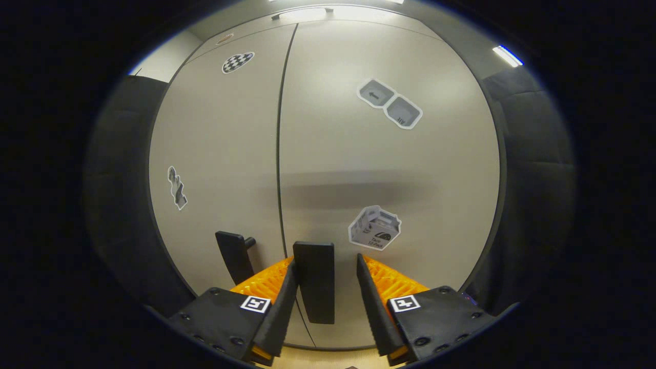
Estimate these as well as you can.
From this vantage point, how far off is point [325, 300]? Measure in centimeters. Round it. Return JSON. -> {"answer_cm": 12}
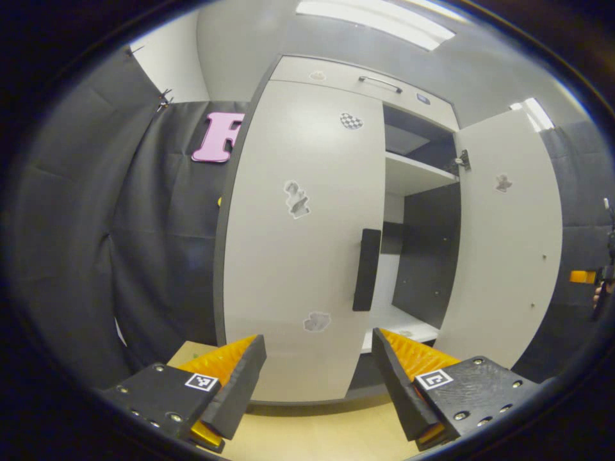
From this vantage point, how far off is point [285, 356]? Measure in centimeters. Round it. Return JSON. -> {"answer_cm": 33}
